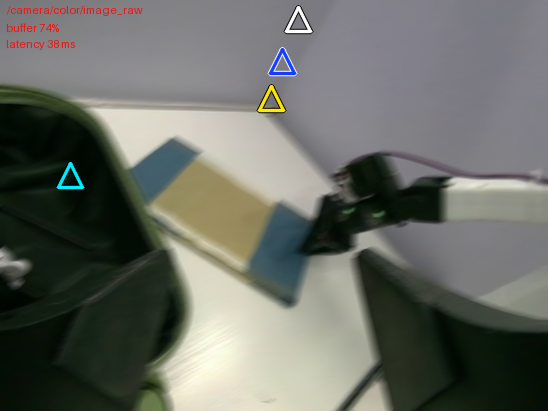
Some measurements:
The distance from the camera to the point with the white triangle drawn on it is 85.7 cm.
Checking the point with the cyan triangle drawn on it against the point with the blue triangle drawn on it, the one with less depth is the point with the cyan triangle drawn on it.
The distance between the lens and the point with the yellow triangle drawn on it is 106.7 cm.
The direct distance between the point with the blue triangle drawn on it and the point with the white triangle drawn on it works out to 12.4 cm.
